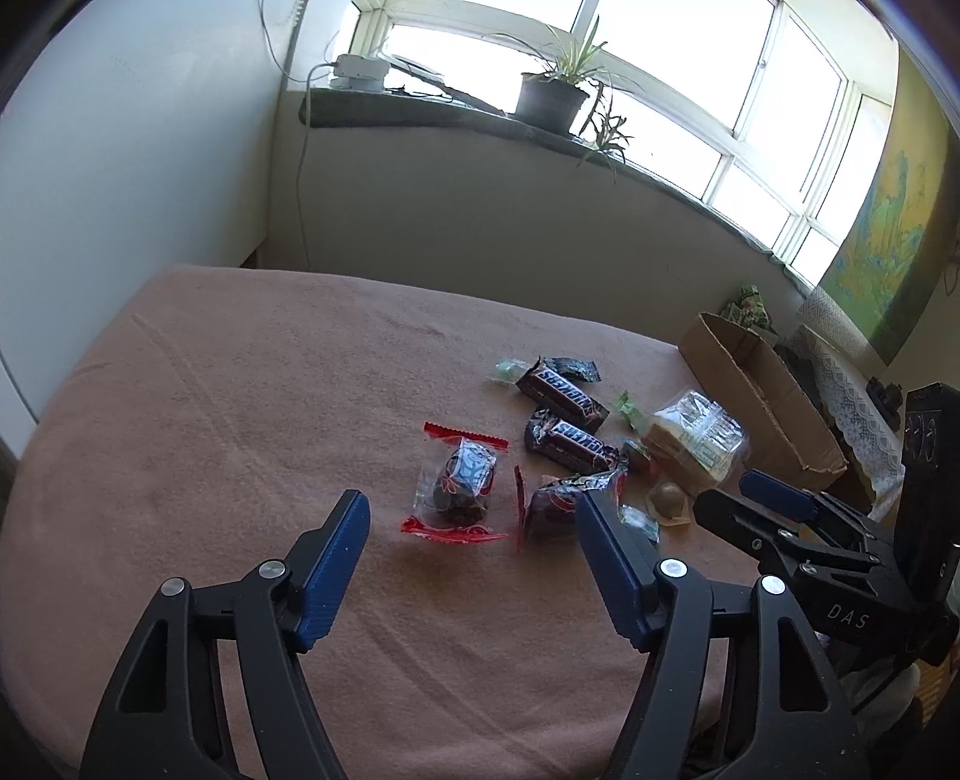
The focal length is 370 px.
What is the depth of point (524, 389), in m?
0.296
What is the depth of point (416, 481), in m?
0.218
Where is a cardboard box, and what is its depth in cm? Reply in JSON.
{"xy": [735, 366], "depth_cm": 33.4}
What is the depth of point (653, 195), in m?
0.646
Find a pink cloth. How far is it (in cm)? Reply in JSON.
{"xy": [218, 418], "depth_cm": 20.2}
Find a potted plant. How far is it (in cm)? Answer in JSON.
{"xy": [551, 98], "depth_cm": 51.7}
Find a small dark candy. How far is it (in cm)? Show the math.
Location: (541, 383)
Edge pixels: (526, 371), (599, 427)
Span in pixels = sqrt((599 - 526)**2 + (427 - 371)**2) = 92 px
Actual span ~ 7.4 cm
Distance from the camera = focal length * actual span / span in pixels = 370 * 7.4 / 92 = 29.8 cm
